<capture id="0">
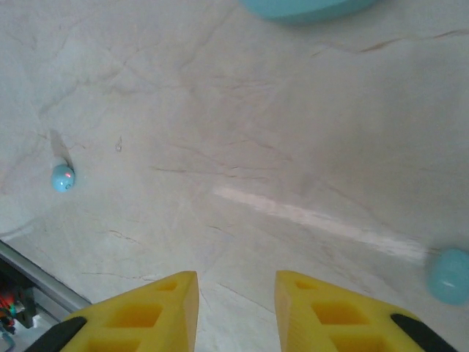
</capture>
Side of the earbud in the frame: left.
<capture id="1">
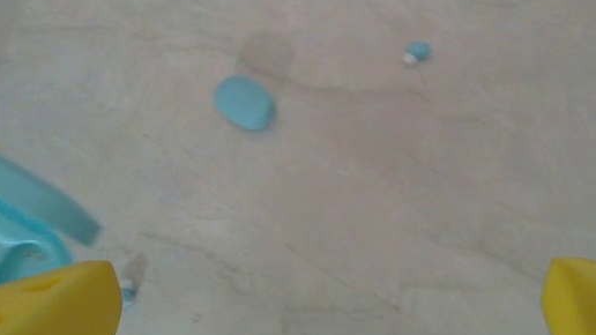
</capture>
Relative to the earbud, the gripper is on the left.
